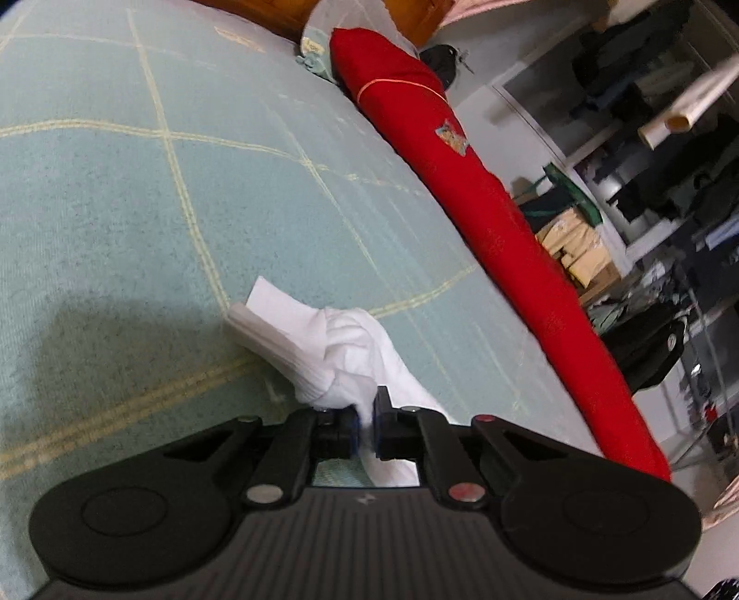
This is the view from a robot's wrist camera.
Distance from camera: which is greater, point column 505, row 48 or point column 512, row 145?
point column 512, row 145
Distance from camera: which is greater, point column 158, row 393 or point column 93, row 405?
point column 158, row 393
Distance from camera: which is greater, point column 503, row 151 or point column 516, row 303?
point column 503, row 151
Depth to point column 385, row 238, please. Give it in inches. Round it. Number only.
13
